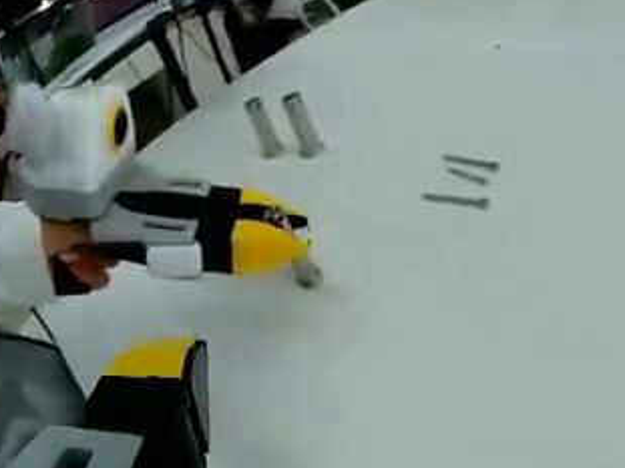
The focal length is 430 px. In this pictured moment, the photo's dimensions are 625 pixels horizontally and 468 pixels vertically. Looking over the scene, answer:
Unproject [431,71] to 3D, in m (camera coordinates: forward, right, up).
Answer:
(0.487, 0.143, 0.202)

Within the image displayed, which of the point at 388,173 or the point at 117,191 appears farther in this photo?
the point at 388,173

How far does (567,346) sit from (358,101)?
1.262 ft

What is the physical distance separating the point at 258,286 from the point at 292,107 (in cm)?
18.0

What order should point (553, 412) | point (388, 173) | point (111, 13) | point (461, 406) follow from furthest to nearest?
1. point (111, 13)
2. point (388, 173)
3. point (461, 406)
4. point (553, 412)

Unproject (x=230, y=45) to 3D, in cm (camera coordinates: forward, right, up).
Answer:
(221.4, -51.1, 102.2)

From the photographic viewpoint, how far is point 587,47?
1.298 feet

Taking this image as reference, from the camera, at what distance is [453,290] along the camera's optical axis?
0.790 feet

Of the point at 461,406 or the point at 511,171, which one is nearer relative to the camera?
the point at 461,406

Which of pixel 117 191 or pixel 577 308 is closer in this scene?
pixel 577 308

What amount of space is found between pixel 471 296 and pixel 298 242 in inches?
4.13

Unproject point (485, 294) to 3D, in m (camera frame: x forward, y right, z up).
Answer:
(0.228, 0.096, -0.037)

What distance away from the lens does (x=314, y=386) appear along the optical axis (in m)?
0.231

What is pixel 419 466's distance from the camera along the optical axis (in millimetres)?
175

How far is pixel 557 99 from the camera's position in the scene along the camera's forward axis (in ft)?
1.117

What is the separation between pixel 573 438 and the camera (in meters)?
0.149

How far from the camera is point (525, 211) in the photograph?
0.851ft

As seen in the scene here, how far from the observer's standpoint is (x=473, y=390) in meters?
0.191

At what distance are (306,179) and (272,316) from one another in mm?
156

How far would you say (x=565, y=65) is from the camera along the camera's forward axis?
382 mm

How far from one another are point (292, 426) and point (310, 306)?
0.085 meters

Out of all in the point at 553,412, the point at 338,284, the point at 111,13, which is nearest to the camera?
the point at 553,412

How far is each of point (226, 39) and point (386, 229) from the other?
7.276 feet
